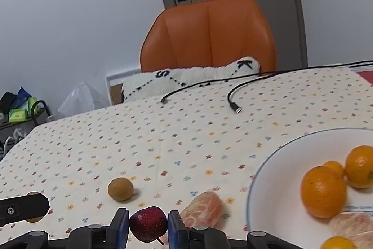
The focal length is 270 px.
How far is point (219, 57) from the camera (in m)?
0.859
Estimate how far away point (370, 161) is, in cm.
17.4
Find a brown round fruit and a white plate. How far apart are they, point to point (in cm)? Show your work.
Brown round fruit: at (120, 189), depth ≈ 27.9 cm
White plate: at (280, 161), depth ≈ 21.8 cm
Offset in the image plane ≈ 14.8 cm
Depth offset = 27.9 - 21.8 = 6.1 cm
Distance = √(offset in the image plane² + depth offset²) = √(14.8² + 6.1²) = 16.0 cm
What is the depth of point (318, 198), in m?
0.172
